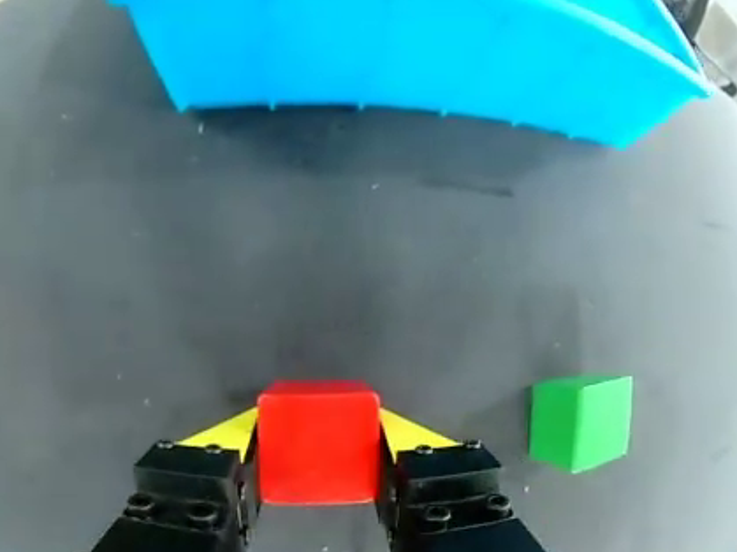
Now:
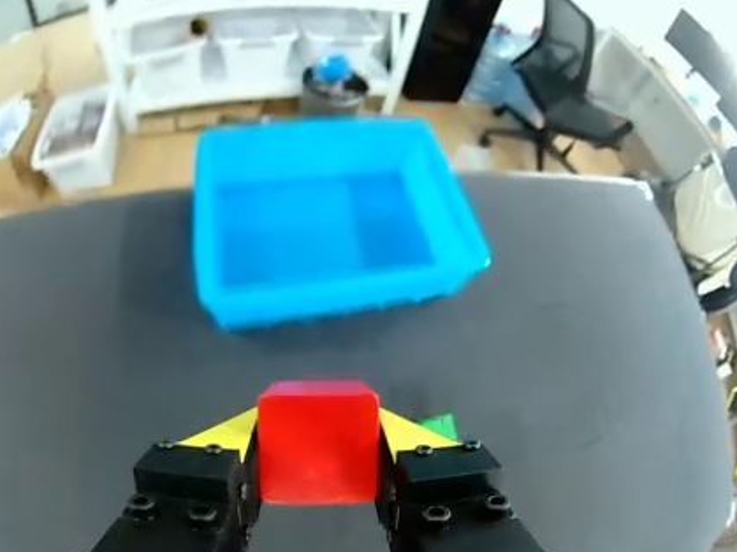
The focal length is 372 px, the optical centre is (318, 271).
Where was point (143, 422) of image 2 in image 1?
[1, 289]
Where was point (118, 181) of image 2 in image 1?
hidden
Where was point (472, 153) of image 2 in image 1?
hidden
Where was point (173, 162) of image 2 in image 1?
hidden
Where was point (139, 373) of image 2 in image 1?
[16, 196]
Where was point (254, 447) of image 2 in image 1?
on the gripper
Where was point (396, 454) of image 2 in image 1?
on the gripper
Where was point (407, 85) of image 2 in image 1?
out of view
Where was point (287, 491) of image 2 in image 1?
on the gripper
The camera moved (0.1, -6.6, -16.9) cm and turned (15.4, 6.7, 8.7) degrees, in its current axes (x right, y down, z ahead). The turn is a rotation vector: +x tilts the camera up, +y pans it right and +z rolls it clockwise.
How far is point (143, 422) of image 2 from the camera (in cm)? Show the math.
In image 1: (1, 289)
Lens distortion: too large to triangulate
Estimated depth ~ 25.8 cm
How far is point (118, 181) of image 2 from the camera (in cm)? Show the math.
In image 1: hidden, so can't triangulate
Estimated depth ~ 126.1 cm
